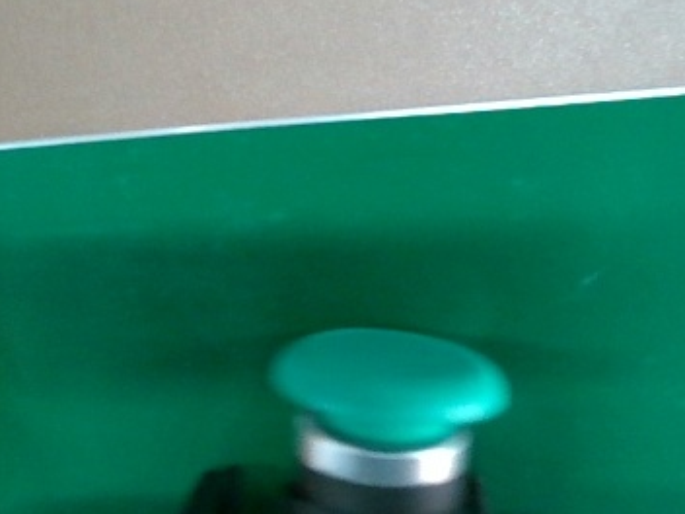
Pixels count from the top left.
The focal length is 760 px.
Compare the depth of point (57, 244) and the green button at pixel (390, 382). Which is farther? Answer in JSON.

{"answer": "point (57, 244)"}

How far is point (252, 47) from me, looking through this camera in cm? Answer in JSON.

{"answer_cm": 21.0}

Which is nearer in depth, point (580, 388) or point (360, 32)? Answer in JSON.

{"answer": "point (580, 388)"}

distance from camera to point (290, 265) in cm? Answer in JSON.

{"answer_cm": 14.6}

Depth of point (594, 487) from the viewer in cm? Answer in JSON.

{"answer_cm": 14.4}

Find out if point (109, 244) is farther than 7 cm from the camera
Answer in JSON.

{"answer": true}

